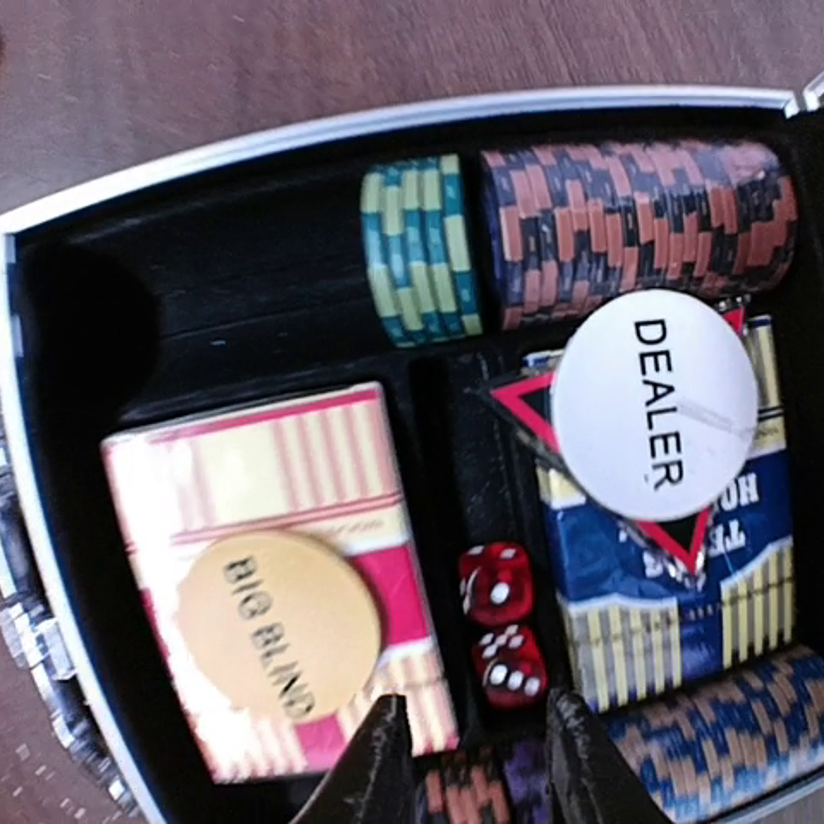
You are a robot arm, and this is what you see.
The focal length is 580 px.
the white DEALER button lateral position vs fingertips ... right: 3.5 centimeters
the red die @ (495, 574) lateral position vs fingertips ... right: 0.4 centimeters
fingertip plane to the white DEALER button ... 4.4 centimeters
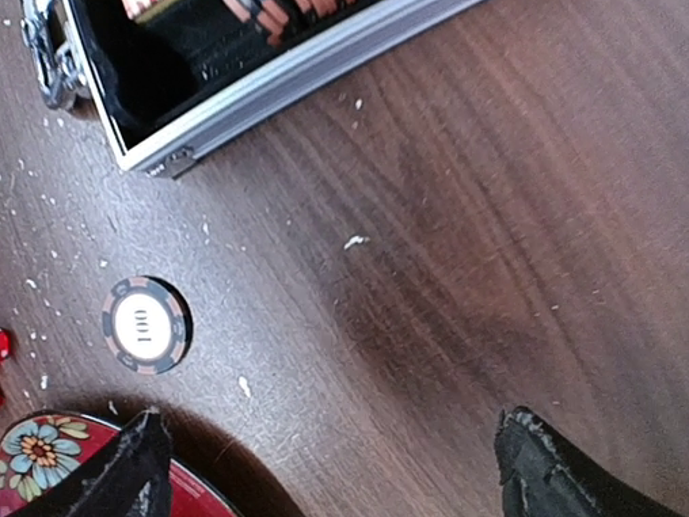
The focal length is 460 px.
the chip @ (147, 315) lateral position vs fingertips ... left: 7.2 centimeters
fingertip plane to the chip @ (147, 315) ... 7.1 centimeters
